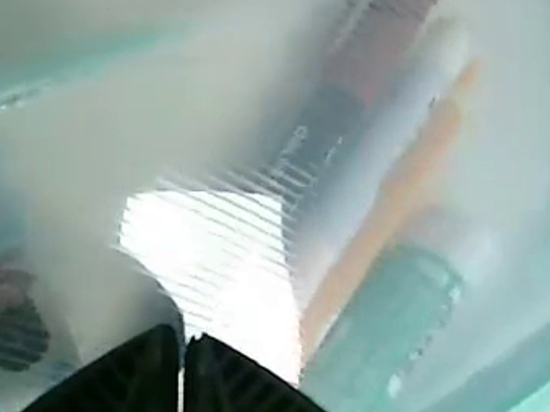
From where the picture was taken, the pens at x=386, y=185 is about 0.186 m away.
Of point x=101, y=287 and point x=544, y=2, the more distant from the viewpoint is point x=544, y=2.
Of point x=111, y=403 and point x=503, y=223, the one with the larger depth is point x=503, y=223.
